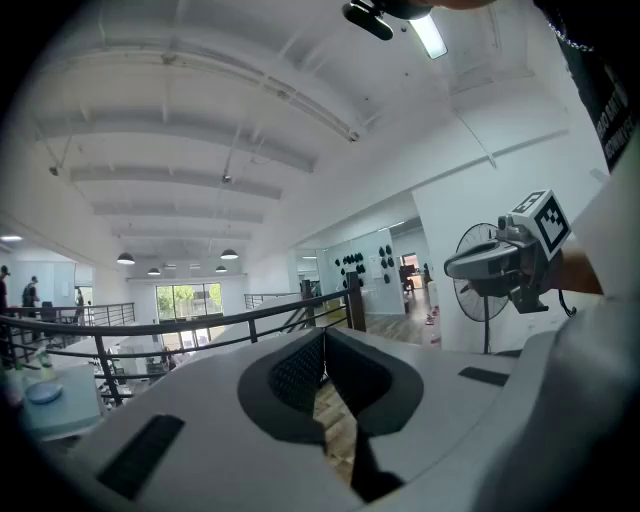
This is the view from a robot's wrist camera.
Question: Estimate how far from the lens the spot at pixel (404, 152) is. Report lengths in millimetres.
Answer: It's roughly 1608 mm from the lens.

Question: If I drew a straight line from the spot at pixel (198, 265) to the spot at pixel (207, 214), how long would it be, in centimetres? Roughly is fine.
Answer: I get 252 cm.

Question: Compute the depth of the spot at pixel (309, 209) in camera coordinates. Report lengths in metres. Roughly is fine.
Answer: Maybe 3.14 m.

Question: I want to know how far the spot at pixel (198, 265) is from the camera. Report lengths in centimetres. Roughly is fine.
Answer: Depth: 513 cm.

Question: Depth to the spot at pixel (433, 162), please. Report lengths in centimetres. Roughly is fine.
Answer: 136 cm, roughly.

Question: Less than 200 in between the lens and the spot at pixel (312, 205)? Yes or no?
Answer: Yes.

